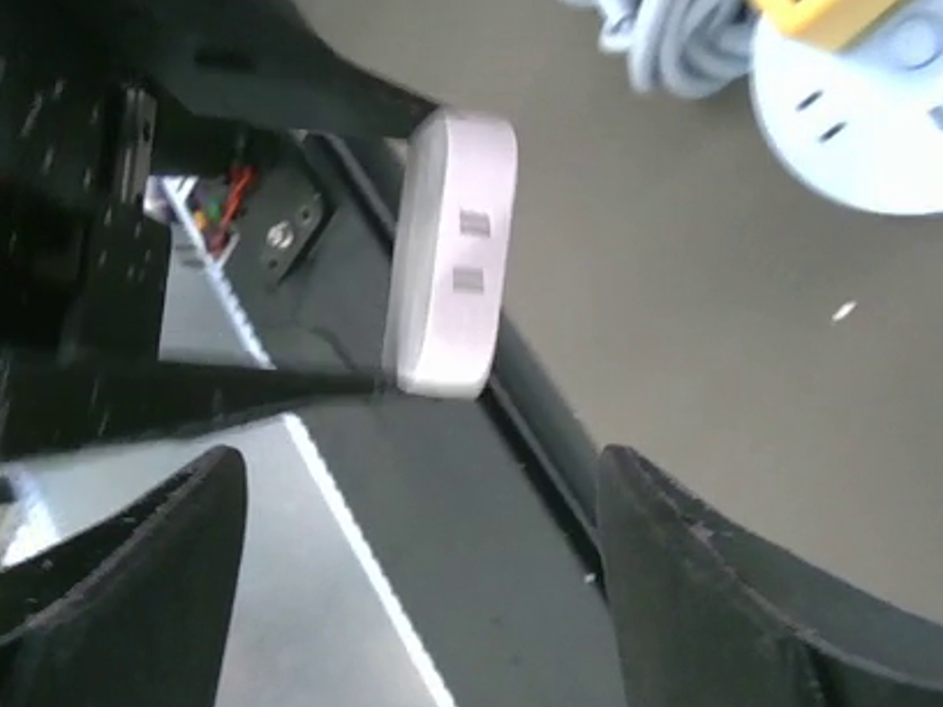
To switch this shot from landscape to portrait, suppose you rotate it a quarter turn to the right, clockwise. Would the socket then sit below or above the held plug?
below
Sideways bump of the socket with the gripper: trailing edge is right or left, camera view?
left
